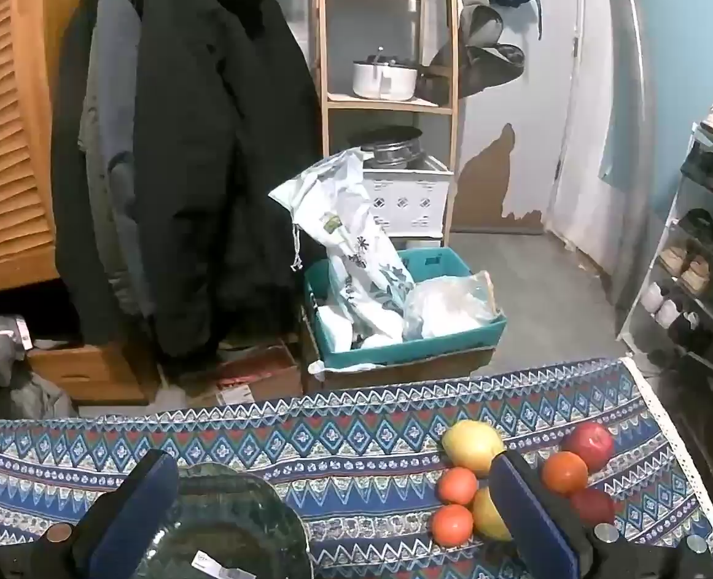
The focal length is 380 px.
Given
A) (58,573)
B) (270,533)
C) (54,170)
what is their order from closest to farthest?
(58,573) < (270,533) < (54,170)

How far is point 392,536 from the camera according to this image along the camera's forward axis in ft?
1.099

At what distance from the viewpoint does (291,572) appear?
266mm

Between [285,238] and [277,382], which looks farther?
[277,382]

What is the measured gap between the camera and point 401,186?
2.622 ft

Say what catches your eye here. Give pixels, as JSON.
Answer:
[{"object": "dark green glass bowl", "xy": [211, 573]}]

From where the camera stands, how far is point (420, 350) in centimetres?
62.9

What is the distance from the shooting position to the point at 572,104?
4.910ft

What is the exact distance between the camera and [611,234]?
150.1 centimetres

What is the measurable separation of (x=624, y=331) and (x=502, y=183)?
2.979ft

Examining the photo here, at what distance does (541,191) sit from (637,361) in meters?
1.021

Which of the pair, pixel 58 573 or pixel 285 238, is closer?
pixel 58 573

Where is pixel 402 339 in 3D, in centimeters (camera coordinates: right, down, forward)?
(8.4, 9.0, 67.6)

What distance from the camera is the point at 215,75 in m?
0.496

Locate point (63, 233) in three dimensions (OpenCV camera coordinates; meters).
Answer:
(-0.505, -0.119, 0.510)

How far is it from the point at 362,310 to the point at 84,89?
24.82 inches

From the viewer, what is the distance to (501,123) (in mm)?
1538

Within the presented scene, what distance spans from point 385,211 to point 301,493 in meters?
0.621
